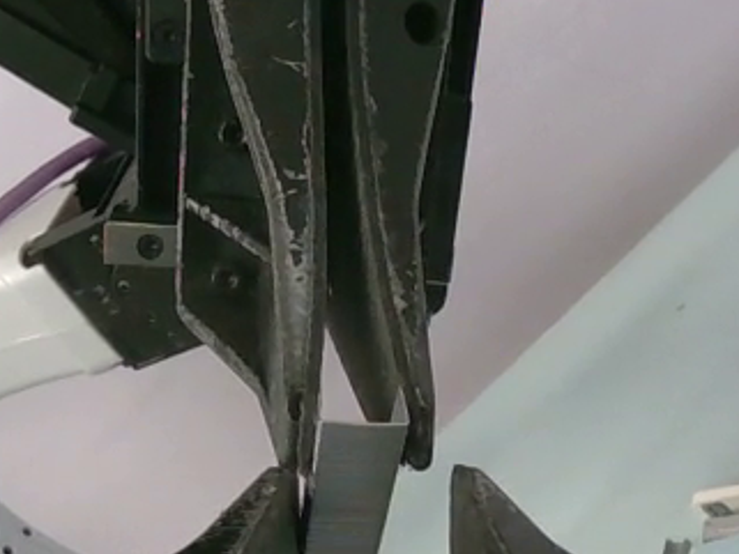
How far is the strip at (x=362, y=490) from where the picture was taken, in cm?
approximately 13.7 centimeters
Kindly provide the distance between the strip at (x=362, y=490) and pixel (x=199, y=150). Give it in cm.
approximately 9.0 centimeters
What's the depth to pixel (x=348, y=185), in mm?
approximately 160 millimeters
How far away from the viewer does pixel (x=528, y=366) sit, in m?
approximately 0.775 meters
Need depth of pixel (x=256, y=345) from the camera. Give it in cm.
approximately 19.1 centimeters
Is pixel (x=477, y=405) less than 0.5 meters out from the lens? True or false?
false
